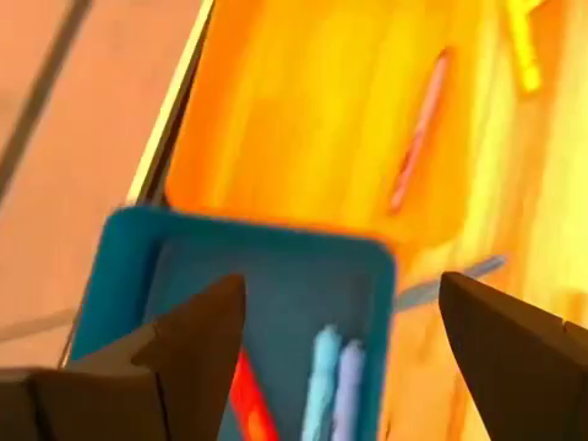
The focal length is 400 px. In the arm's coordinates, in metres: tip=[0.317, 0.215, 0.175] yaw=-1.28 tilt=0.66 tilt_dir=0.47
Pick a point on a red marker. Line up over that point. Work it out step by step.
Red marker: pixel (251, 410)
Where the gripper would land: (361, 324)
Gap right in the image: about -0.073 m
Gap up in the image: about -0.055 m
Image right, in the arm's axes = (cos(yaw), sin(yaw)) = (cos(-1.28), sin(-1.28)) = (0.287, -0.958)
Image up, in the arm's axes = (-sin(yaw), cos(yaw)) = (0.958, 0.287)
Move = gap right * image right + gap up * image up = -0.073 * (0.287, -0.958) + (-0.055) * (0.958, 0.287) = (-0.074, 0.054) m
Goal = tip + move = (0.317, 0.215) + (-0.074, 0.054) = (0.243, 0.269) m
Length of the move = sqrt((-0.074)^2 + 0.054^2) = 0.092 m
Already lined up (within 0.02 m)? 0.092 >= 0.02, so no
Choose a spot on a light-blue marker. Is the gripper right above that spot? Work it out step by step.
Light-blue marker: pixel (327, 338)
Where the gripper would land: (361, 324)
Gap right in the image: about -0.024 m
Gap up in the image: about -0.010 m
Image right, in the arm's axes = (cos(yaw), sin(yaw)) = (cos(-1.28), sin(-1.28)) = (0.287, -0.958)
Image up, in the arm's axes = (-sin(yaw), cos(yaw)) = (0.958, 0.287)
Move = gap right * image right + gap up * image up = -0.024 * (0.287, -0.958) + (-0.010) * (0.958, 0.287) = (-0.016, 0.020) m
Goal = tip + move = (0.317, 0.215) + (-0.016, 0.020) = (0.301, 0.235) m
Length of the move = sqrt((-0.016)^2 + 0.020^2) = 0.026 m
Lined up (within 0.02 m)? 0.026 >= 0.02, so no
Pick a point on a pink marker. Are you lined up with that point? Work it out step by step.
Pink marker: pixel (442, 63)
Where the gripper would land: (361, 324)
Gap right in the image: about 0.074 m
Gap up in the image: about 0.206 m
Image right, in the arm's axes = (cos(yaw), sin(yaw)) = (cos(-1.28), sin(-1.28)) = (0.287, -0.958)
Image up, in the arm's axes = (-sin(yaw), cos(yaw)) = (0.958, 0.287)
Move = gap right * image right + gap up * image up = 0.074 * (0.287, -0.958) + 0.206 * (0.958, 0.287) = (0.219, -0.012) m
Goal = tip + move = (0.317, 0.215) + (0.219, -0.012) = (0.536, 0.203) m
Length of the move = sqrt(0.219^2 + (-0.012)^2) = 0.219 m
Lined up (within 0.02 m)? 0.219 >= 0.02, so no
